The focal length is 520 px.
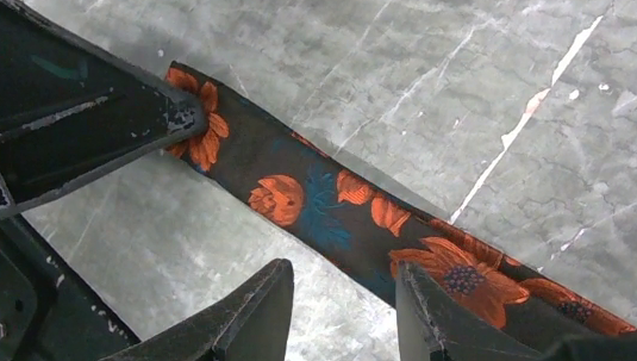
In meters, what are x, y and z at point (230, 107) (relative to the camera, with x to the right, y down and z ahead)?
(-0.036, -0.029, 0.217)

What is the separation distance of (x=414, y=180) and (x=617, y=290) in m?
0.08

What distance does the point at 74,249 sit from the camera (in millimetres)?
268

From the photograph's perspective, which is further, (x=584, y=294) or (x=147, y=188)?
(x=147, y=188)

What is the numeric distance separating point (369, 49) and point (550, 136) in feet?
0.24

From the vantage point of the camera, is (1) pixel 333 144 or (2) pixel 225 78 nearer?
(1) pixel 333 144

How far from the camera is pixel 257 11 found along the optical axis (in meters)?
0.22

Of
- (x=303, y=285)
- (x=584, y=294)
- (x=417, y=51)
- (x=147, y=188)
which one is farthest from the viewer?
(x=147, y=188)

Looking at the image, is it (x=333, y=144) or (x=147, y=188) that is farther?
(x=147, y=188)

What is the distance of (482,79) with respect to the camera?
0.18 m

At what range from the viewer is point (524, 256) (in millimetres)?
170

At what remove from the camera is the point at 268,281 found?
4.75 inches

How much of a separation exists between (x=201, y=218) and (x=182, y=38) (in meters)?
0.08

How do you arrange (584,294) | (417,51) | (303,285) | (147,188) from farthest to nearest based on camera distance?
1. (147,188)
2. (303,285)
3. (417,51)
4. (584,294)

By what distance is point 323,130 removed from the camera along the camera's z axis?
20.5cm

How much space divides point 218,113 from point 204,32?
39 mm

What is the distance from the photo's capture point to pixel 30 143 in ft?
0.58

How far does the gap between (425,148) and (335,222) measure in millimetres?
44

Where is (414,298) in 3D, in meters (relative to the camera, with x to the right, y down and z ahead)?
(0.020, 0.025, 0.105)

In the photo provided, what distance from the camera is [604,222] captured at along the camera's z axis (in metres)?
0.16

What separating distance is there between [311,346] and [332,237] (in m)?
0.05

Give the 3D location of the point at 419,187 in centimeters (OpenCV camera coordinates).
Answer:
(3.7, 0.3, 18.7)

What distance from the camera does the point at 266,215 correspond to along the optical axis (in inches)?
8.38
